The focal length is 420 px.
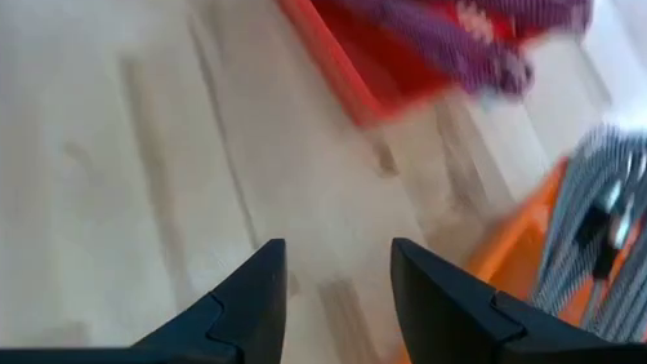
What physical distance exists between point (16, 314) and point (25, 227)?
0.04 meters

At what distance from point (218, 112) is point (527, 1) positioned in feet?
0.53

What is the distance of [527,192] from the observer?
0.24 m

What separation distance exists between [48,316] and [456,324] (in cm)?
19.9

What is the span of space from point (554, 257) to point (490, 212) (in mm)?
56

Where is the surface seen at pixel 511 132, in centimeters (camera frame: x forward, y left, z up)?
(24.7, -10.9, 2.9)

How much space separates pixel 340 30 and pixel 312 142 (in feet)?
0.24

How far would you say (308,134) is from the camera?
232 mm

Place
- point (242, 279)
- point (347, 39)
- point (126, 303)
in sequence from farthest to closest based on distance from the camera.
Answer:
point (347, 39) > point (126, 303) > point (242, 279)

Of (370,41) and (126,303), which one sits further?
(370,41)

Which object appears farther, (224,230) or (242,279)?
(224,230)

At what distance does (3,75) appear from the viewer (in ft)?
0.73

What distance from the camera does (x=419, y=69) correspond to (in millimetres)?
249

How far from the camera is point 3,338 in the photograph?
189mm

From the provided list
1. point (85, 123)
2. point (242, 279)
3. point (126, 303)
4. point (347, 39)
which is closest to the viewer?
point (242, 279)

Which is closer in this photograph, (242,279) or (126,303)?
(242,279)

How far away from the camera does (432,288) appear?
8.6 centimetres

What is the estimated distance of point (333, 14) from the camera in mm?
251

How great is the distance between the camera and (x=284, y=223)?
218 millimetres

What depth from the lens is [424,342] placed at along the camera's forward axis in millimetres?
92

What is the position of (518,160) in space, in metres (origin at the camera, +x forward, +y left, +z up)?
(0.243, -0.111, 0.012)

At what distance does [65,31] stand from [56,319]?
157 millimetres

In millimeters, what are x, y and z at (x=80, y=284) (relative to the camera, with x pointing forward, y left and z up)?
(199, 119, -50)
